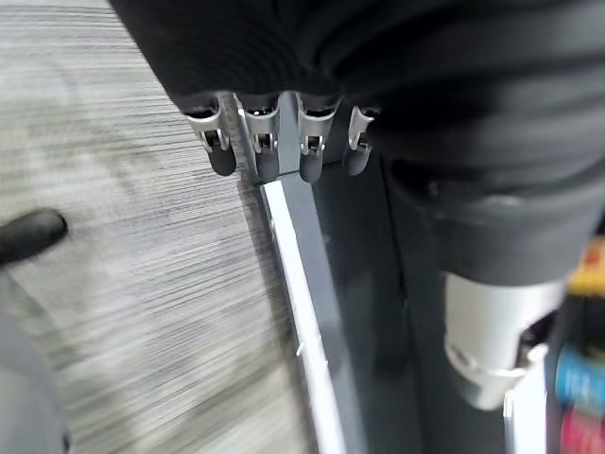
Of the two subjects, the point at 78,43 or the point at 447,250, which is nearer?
the point at 447,250

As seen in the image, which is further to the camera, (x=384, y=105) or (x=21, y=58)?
(x=21, y=58)

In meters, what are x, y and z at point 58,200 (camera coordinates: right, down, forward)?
(-0.413, -0.072, 0.489)

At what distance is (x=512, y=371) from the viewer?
0.259 feet

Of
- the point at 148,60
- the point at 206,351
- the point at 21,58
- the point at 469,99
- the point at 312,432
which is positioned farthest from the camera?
the point at 312,432

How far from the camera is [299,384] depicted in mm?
800

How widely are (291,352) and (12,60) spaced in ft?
2.55

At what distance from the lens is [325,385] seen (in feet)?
2.13

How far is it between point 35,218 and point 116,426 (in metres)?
0.40

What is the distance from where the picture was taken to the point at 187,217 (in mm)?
608

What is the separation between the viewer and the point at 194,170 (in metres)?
0.61

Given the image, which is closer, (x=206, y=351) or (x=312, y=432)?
(x=206, y=351)

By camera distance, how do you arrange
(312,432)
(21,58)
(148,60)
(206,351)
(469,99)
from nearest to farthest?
1. (469,99)
2. (148,60)
3. (21,58)
4. (206,351)
5. (312,432)

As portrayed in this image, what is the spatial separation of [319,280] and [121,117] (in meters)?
0.48

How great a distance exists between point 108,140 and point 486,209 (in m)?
0.63

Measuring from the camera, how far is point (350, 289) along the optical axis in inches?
26.84

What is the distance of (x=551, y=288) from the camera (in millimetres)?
67

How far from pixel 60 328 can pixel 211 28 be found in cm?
61.6

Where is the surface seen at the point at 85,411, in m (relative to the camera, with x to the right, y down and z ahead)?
(-0.397, 0.298, 0.527)

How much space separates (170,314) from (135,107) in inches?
15.73

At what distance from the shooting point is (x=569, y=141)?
0.172ft

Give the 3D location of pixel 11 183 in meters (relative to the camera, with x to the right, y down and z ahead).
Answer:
(-0.459, -0.094, 0.455)

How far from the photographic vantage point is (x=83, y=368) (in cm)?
52.1
